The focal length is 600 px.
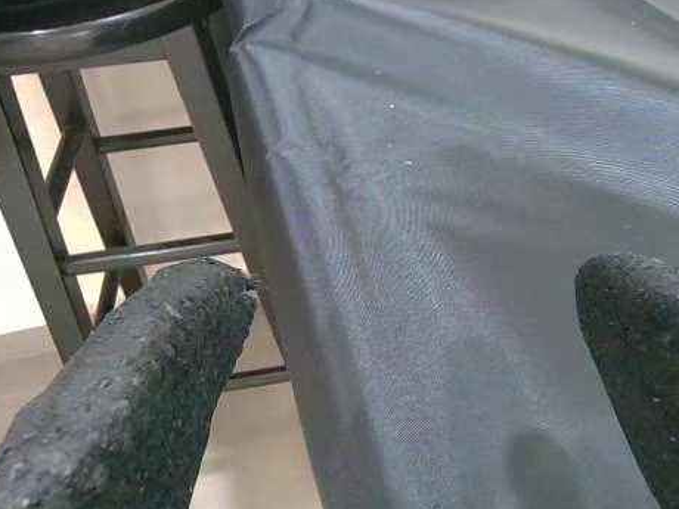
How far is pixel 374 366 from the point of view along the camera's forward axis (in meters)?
0.146

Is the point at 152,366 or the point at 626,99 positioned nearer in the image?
the point at 152,366

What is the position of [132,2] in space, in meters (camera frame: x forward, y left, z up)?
(0.410, 0.141, 0.172)

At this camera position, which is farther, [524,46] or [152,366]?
[524,46]

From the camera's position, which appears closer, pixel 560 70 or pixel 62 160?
pixel 560 70

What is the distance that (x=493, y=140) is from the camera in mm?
201

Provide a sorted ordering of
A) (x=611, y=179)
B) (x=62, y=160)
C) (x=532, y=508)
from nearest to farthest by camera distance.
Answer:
(x=532, y=508)
(x=611, y=179)
(x=62, y=160)

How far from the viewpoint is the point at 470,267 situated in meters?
0.166

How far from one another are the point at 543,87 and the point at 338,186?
0.288 ft

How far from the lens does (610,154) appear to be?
188mm

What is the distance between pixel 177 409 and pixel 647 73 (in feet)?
0.692

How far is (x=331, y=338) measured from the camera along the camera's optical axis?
154 millimetres

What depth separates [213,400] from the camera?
0.090m

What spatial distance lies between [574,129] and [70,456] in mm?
186

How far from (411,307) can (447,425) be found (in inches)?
1.38

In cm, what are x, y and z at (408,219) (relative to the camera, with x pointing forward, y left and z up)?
(18.1, -2.1, 1.1)

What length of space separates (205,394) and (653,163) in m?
0.159

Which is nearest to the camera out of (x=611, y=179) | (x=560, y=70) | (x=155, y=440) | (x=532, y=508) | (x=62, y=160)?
(x=155, y=440)

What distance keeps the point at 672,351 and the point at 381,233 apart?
11.0 centimetres

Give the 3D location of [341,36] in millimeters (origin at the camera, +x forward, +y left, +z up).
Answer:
(262, -1, 96)

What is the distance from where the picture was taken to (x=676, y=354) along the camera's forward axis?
7.2cm

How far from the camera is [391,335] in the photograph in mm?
152

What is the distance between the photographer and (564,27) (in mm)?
246
